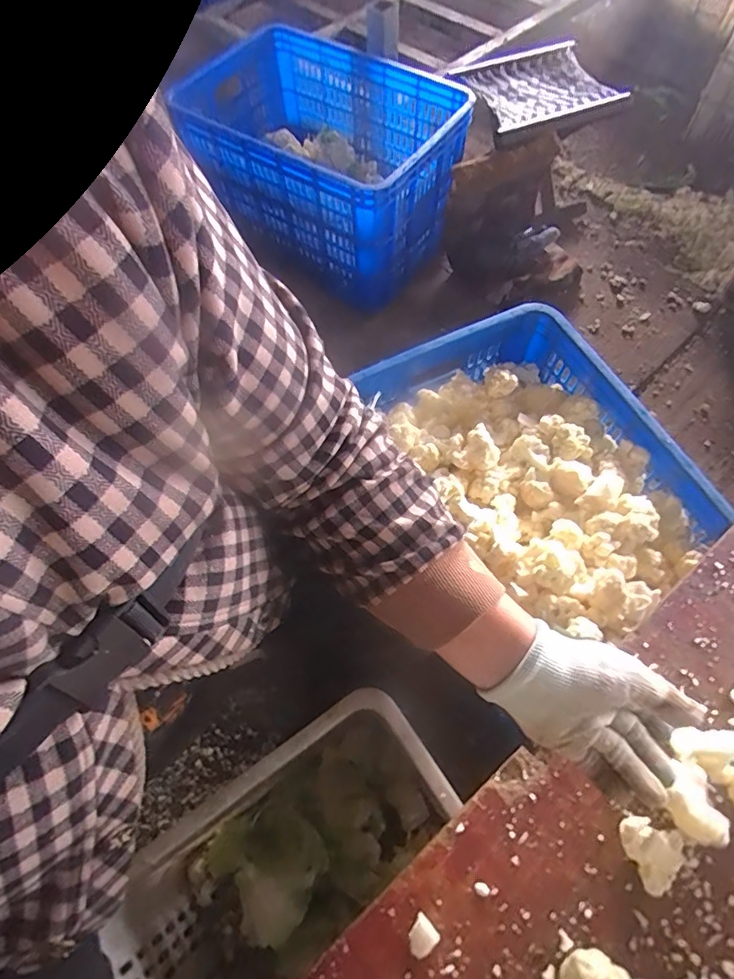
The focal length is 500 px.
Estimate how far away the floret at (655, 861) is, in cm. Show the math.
Edges: (648, 818), (649, 895)
Actual size ~ 5.8 cm
Apparent size = sqrt((649 - 648)**2 + (895 - 818)**2) = 77 px
Distance from the camera = focal length * actual size / apparent size = 500 * 5.8 / 77 = 37.7 cm
